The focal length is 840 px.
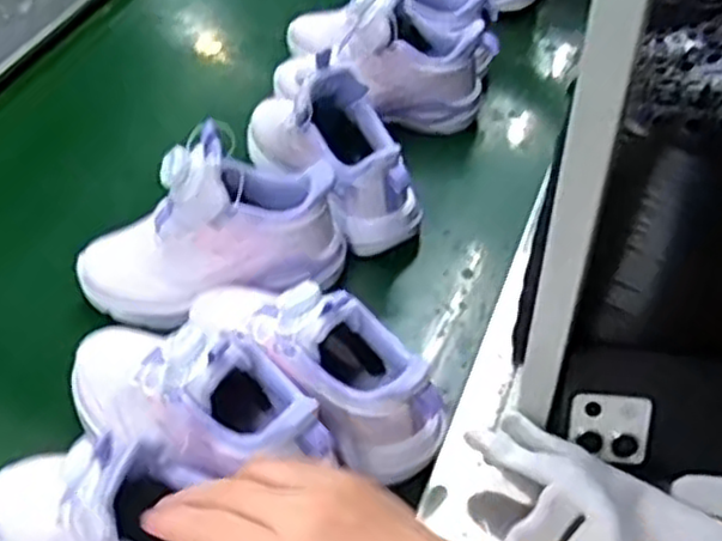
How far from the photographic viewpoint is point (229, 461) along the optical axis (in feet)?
1.585

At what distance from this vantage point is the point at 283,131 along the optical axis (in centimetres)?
71.6

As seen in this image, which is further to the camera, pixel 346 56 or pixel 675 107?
pixel 346 56

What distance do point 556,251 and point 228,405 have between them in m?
0.222

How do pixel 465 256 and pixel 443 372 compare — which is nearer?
pixel 443 372

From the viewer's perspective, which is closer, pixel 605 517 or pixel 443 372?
pixel 605 517

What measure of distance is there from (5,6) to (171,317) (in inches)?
20.71

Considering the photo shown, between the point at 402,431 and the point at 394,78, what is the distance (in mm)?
384

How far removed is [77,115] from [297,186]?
314 millimetres

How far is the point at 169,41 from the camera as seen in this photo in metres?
0.874

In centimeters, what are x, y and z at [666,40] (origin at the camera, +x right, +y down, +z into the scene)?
(27.2, -20.5, 77.0)

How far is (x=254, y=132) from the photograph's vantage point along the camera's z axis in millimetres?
765

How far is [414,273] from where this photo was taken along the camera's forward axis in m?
0.706

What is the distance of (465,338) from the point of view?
2.089 feet

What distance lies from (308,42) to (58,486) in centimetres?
54.6

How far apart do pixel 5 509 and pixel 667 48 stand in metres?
0.651

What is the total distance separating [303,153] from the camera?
27.20 inches

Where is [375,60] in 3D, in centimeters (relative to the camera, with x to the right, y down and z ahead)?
(1.3, -19.1, 77.7)

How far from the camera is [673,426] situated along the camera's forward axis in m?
0.505

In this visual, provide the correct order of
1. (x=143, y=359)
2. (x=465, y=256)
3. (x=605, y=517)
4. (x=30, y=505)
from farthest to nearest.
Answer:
1. (x=465, y=256)
2. (x=143, y=359)
3. (x=30, y=505)
4. (x=605, y=517)

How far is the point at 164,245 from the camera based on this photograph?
623 mm

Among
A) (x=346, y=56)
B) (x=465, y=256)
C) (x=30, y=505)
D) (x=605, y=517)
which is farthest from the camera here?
(x=346, y=56)

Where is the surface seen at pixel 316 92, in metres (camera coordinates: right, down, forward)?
(-0.035, -0.139, 0.663)
